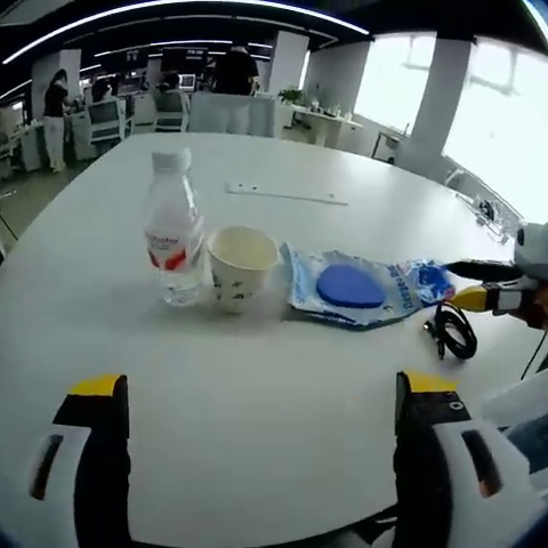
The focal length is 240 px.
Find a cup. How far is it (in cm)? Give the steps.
Position in the image: (243, 251)
Opposite edges: (239, 226), (251, 302)
Size in the image = sqrt((251 - 239)^2 + (302 - 226)^2) = 77 px
Actual size: about 8.5 cm
Depth = focal length * actual size / size in the image = 240 * 8.5 / 77 = 26.5 cm
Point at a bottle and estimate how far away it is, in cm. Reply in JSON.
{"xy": [175, 219], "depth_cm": 19.3}
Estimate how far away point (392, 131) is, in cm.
264.3
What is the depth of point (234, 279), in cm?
23.4
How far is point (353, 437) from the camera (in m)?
0.187
